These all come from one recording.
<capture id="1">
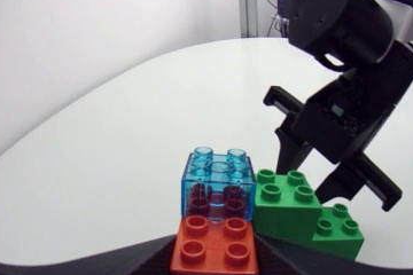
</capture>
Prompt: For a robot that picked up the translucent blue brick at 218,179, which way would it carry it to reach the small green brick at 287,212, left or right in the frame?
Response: Right

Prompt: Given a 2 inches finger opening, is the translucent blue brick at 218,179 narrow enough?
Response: Yes

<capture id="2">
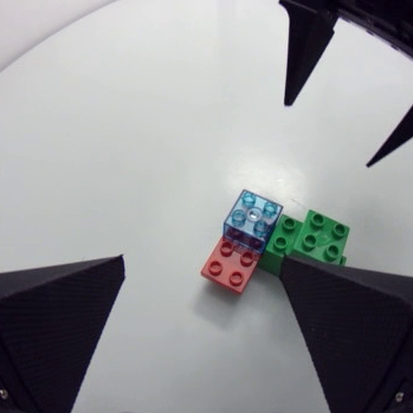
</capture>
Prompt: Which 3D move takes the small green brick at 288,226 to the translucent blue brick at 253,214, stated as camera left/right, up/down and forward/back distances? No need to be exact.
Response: Left by 1 inch, up by 0 inches and forward by 0 inches

